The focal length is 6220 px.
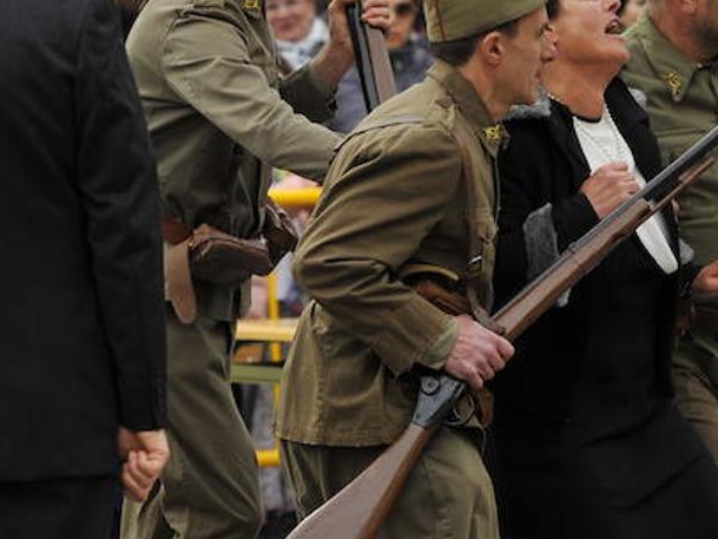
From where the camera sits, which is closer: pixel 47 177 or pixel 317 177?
pixel 47 177

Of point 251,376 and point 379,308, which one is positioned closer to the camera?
point 379,308

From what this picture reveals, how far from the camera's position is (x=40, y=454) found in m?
10.3

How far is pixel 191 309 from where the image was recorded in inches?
553

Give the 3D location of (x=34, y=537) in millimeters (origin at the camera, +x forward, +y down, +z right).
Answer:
(10412, 448, -543)

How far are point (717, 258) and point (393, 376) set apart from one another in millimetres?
1918

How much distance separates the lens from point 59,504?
34.2ft

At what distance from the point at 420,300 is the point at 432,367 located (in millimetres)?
130

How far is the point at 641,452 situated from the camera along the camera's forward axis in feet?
41.4

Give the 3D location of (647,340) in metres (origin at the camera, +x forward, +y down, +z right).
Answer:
(12.87, 0.15, 0.60)

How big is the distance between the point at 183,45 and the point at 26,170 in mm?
3750

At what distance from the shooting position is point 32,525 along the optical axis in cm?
1041

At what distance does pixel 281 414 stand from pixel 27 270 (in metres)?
2.36

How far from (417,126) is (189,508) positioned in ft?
8.03

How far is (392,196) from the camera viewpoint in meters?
11.9

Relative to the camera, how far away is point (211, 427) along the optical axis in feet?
46.3

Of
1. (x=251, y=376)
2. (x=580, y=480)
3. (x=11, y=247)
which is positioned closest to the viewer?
(x=11, y=247)

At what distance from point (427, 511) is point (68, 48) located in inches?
80.4

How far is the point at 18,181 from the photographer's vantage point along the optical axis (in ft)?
33.7

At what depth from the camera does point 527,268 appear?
1264 centimetres

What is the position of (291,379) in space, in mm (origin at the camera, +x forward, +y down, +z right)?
(12530, 221, -135)

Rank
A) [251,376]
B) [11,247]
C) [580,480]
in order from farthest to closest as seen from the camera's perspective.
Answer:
1. [251,376]
2. [580,480]
3. [11,247]

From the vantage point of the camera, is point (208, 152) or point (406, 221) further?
point (208, 152)
